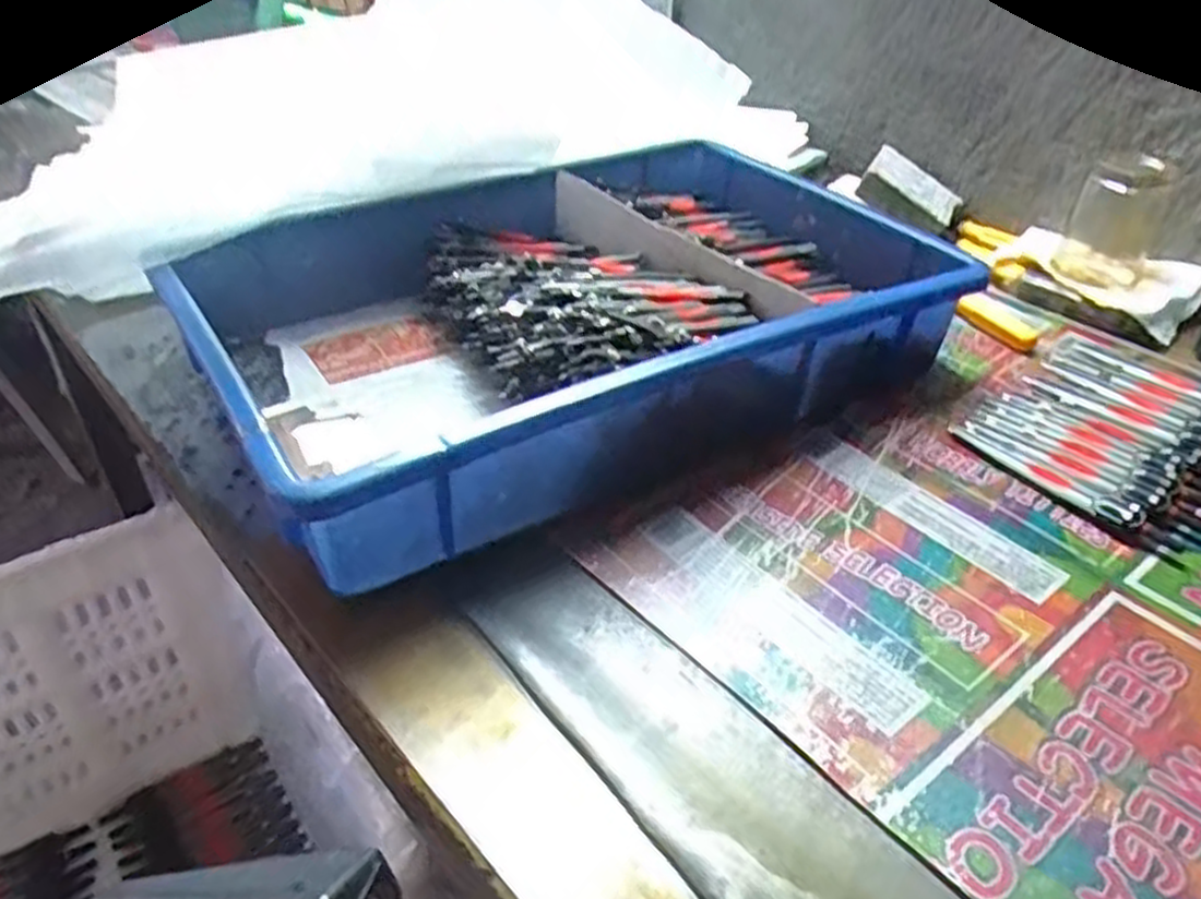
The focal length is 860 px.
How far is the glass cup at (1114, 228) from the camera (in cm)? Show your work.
Edges: (1143, 152), (1089, 286)
Actual size ≈ 10.1 cm
Size in the image = √((1143 − 1089)² + (286 − 152)²) = 144 px
Distance = focal length × actual size ÷ size in the image = 860 × 10.1 ÷ 144 = 60.3 cm
